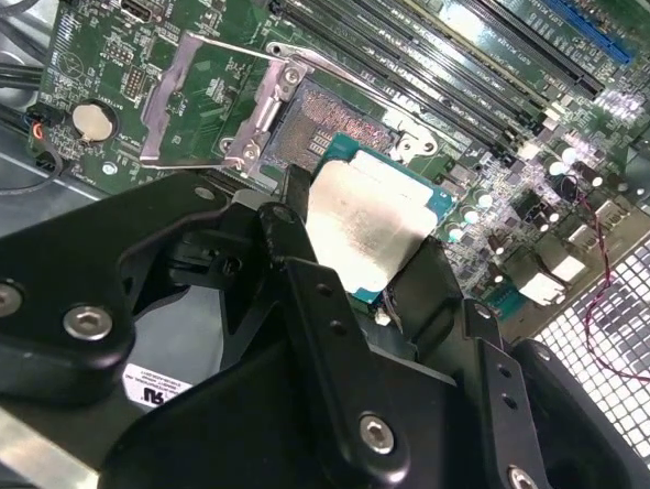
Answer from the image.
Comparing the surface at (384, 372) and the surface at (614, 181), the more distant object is the surface at (614, 181).
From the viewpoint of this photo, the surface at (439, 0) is 20cm away.
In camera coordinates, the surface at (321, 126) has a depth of 23cm.
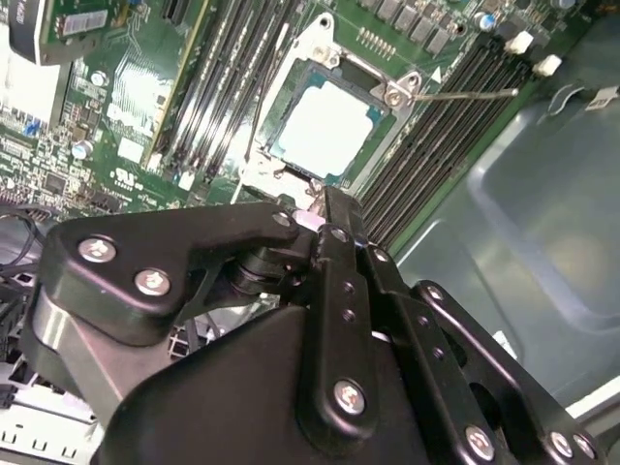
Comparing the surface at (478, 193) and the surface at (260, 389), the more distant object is the surface at (478, 193).
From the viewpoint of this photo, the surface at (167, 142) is 22cm away.
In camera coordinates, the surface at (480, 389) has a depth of 10cm.
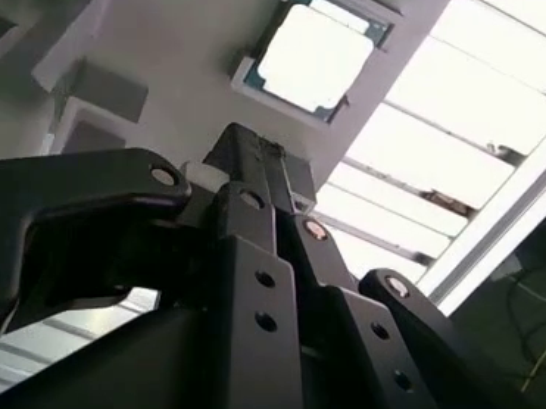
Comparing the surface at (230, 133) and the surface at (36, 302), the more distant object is the surface at (230, 133).
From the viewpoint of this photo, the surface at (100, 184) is 10cm away.
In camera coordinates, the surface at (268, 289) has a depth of 9cm.
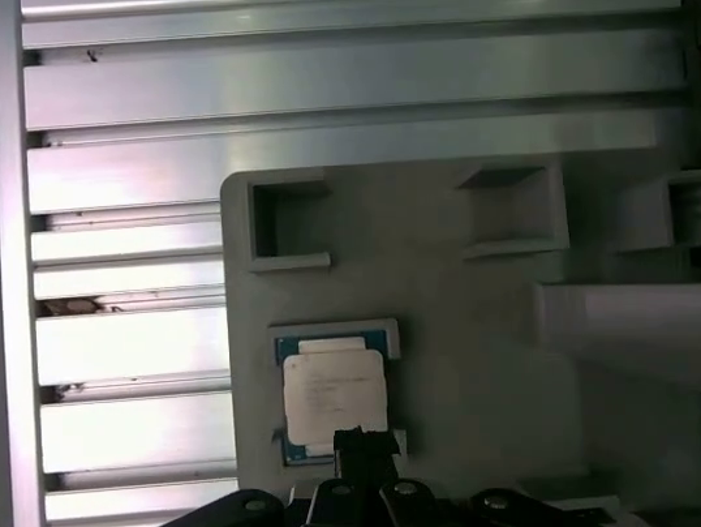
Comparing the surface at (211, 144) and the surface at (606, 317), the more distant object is the surface at (211, 144).
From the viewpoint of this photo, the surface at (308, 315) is 23cm away.
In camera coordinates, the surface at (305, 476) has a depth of 22cm.
